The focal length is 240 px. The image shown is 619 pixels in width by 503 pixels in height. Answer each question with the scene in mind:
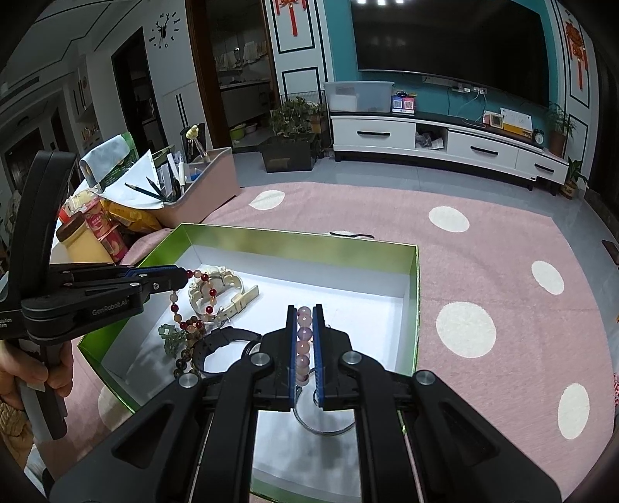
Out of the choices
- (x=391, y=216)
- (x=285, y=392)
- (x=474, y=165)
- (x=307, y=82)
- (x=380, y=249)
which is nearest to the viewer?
(x=285, y=392)

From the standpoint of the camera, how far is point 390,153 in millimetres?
1526

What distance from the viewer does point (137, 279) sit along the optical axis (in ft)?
0.43

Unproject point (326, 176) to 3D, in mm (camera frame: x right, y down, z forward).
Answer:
(139, -506, 1560)

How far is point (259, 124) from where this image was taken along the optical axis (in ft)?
10.71

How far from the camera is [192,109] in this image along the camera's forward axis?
2.08m

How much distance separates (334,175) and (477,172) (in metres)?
1.11

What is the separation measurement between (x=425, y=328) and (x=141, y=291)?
23.9 cm

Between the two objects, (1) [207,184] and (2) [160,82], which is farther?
(2) [160,82]

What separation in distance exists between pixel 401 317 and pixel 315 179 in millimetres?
1440

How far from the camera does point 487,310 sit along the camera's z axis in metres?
0.20

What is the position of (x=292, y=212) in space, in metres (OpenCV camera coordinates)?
(-0.023, -0.065, 0.395)

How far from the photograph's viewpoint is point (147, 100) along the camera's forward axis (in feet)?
8.96

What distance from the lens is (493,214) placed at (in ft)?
1.05

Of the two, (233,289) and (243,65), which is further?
(243,65)

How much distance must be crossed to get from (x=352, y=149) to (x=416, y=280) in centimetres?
166.2

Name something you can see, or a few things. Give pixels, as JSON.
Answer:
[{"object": "pink bracelet", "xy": [303, 341]}]

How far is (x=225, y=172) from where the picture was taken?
438 mm
